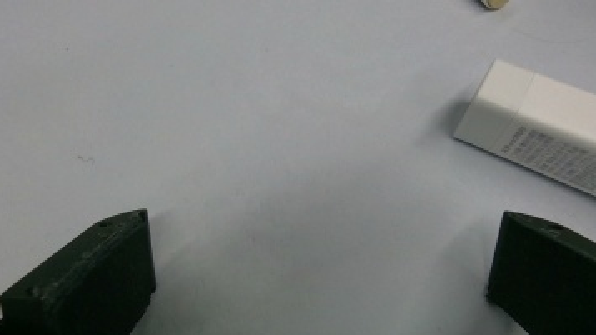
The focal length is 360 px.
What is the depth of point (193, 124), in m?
0.124
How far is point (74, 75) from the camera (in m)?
0.134
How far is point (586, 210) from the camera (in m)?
0.108
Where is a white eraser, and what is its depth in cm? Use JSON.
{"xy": [558, 139], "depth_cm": 9.8}
